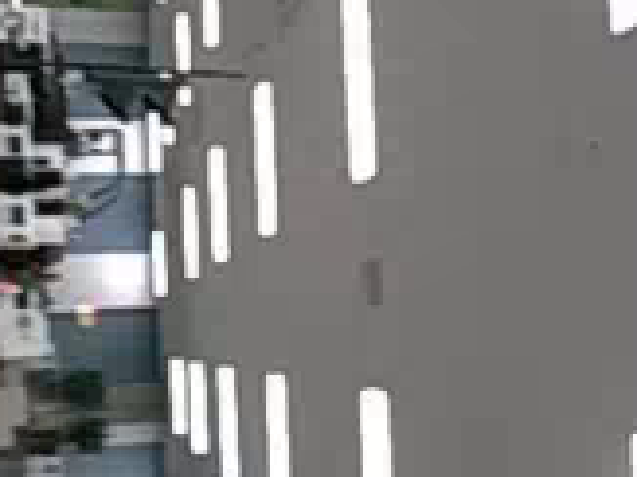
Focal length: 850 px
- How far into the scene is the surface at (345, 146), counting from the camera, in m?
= 4.86
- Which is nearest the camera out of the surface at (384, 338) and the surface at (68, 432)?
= surface at (384, 338)
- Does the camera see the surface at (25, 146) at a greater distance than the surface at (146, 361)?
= no
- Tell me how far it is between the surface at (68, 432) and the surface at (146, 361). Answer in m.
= 1.45
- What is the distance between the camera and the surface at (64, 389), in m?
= 11.53
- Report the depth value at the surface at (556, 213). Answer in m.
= 2.88
